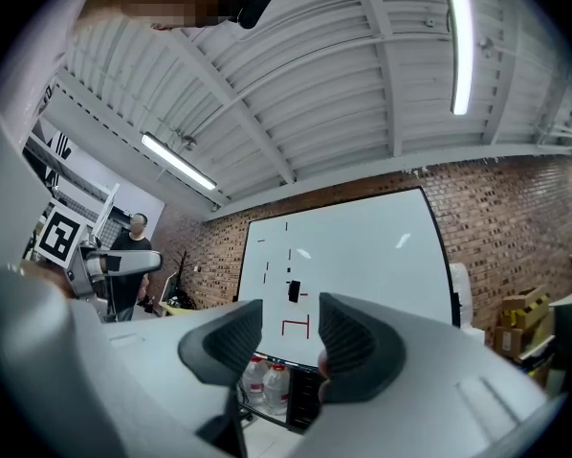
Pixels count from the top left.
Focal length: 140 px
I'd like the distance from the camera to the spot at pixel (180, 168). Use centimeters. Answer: From the look of it, the spot at pixel (180, 168) is 160.7 cm from the camera.
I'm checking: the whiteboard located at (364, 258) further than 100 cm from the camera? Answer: Nope.
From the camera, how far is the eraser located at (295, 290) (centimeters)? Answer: From the viewpoint of this photo, the eraser located at (295, 290) is 72.8 cm away.
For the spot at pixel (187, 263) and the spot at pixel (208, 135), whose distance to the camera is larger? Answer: In terms of distance to the camera, between the spot at pixel (187, 263) and the spot at pixel (208, 135) the larger belongs to the spot at pixel (187, 263).
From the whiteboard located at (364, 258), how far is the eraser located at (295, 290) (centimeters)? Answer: Straight-line distance, the whiteboard located at (364, 258) to the eraser located at (295, 290): 39.0 cm.
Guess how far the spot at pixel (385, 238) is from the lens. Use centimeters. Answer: The camera depth at the spot at pixel (385, 238) is 62.7 cm.
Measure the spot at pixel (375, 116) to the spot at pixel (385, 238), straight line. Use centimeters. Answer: Between the spot at pixel (375, 116) and the spot at pixel (385, 238), the distance is 156.8 cm.
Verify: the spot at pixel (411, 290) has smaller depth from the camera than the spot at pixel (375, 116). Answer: Yep.
